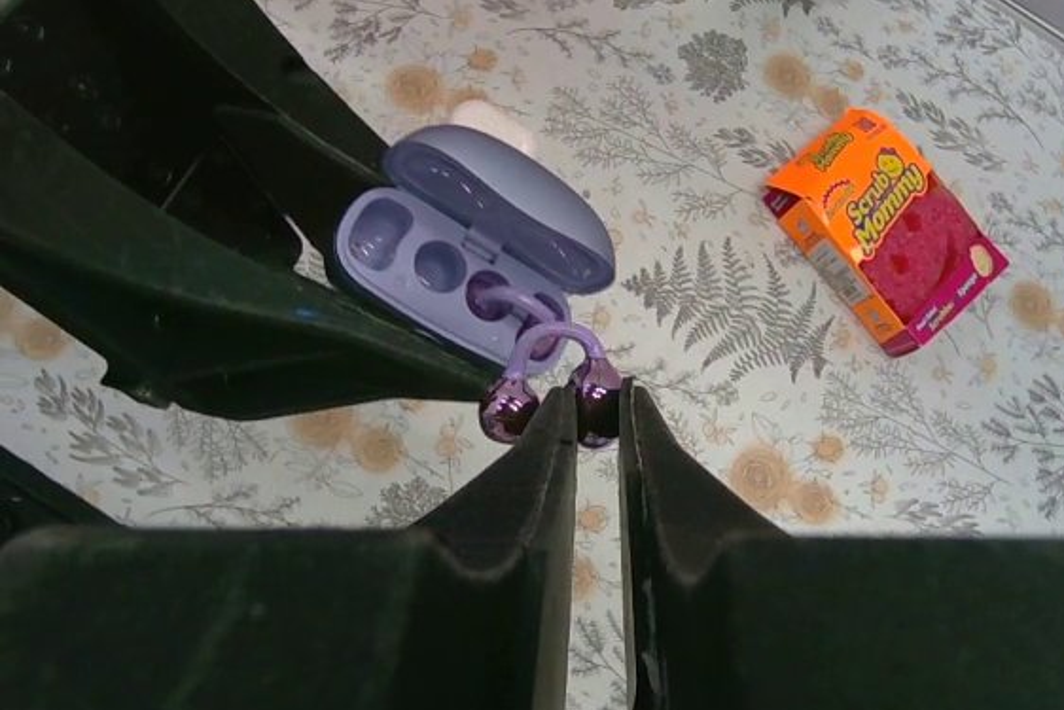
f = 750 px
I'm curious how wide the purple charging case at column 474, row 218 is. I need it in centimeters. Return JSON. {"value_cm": 5.3}
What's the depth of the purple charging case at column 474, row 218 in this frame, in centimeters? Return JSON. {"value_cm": 18.1}
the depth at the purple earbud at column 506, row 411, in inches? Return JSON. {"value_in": 5.8}
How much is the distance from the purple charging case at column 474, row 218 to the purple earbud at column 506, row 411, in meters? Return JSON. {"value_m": 0.055}
